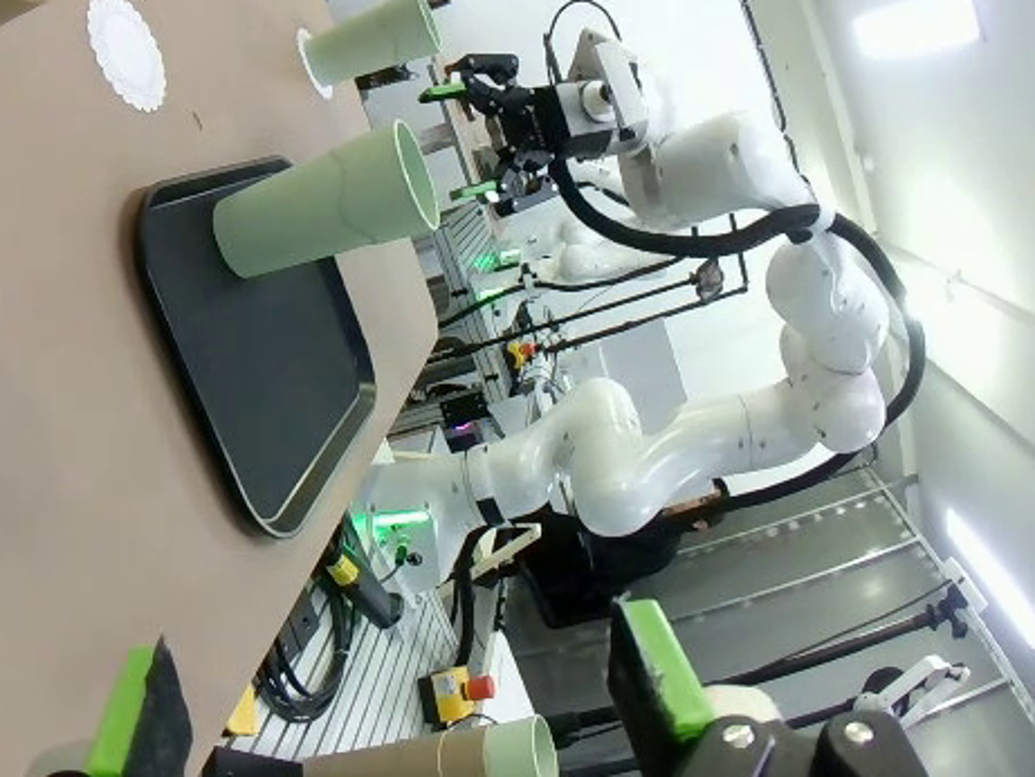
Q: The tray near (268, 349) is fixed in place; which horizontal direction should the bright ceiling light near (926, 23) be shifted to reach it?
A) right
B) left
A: B
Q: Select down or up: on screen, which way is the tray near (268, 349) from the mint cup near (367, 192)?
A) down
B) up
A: A
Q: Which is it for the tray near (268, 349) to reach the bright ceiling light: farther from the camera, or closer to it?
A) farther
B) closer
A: A
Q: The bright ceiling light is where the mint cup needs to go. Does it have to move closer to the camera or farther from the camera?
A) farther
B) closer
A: A
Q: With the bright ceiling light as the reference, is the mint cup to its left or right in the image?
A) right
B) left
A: B
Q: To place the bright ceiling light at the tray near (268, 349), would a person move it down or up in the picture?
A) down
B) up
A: A
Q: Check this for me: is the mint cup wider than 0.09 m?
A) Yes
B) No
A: B
